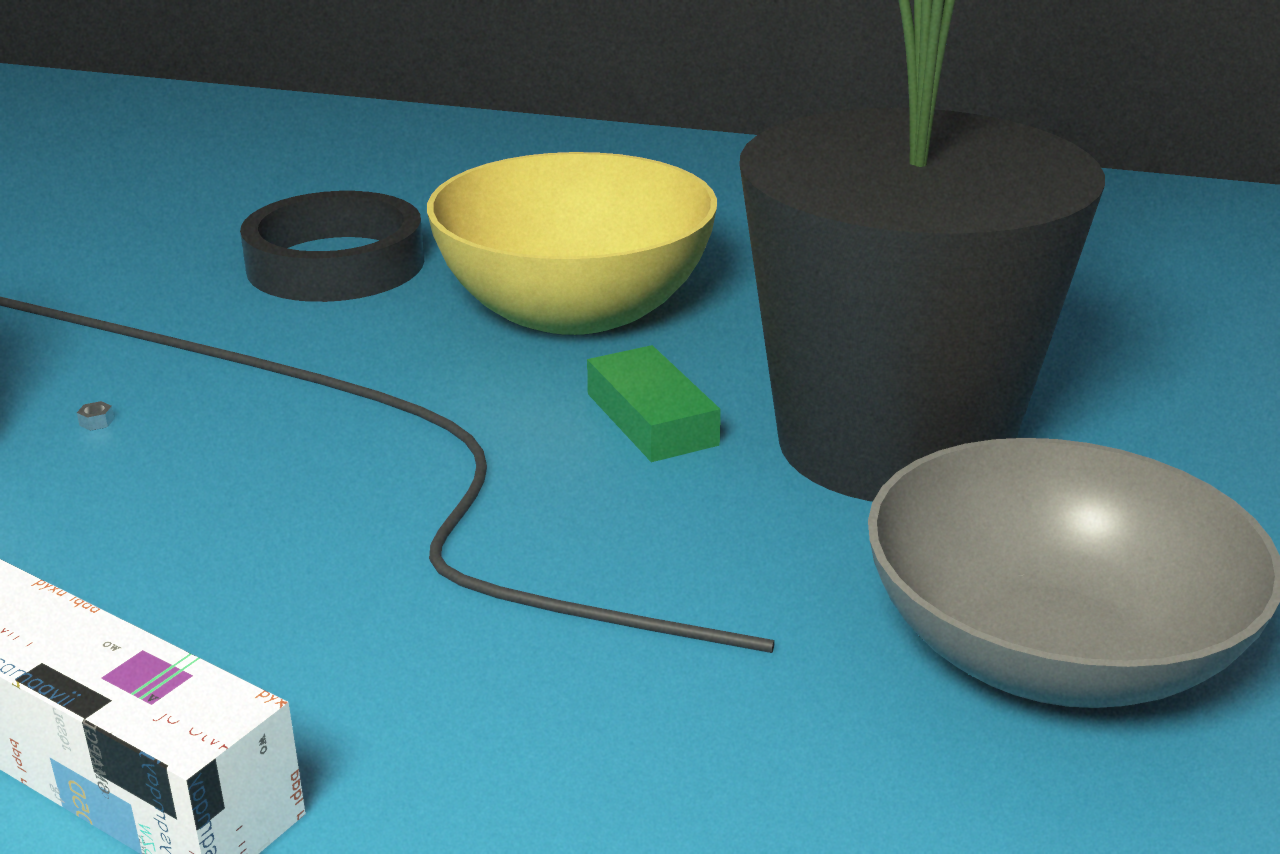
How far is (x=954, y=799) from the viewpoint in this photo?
1.503 ft

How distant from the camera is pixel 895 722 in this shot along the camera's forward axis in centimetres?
48.9

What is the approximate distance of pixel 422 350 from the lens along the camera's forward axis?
2.363ft

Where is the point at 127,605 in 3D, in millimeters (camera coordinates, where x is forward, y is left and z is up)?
(544, 185, -65)

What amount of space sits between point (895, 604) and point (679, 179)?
13.24 inches

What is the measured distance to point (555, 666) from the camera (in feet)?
1.686

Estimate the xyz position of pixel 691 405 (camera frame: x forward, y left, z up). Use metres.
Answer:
(0.636, -0.022, 0.009)

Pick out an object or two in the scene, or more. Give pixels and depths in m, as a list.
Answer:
- bowl [1072, 569]: 0.553 m
- block [653, 403]: 0.637 m

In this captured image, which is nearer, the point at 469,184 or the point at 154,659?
the point at 154,659

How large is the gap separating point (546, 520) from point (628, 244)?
0.239 metres

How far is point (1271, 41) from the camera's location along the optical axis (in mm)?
873

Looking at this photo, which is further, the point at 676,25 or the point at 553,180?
the point at 676,25

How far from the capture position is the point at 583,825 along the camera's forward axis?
0.449 m

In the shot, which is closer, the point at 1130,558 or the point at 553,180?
the point at 1130,558

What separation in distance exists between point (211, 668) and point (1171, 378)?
1.502 feet

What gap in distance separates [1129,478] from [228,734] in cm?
33.0

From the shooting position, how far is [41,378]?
696mm

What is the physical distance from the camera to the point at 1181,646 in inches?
20.06
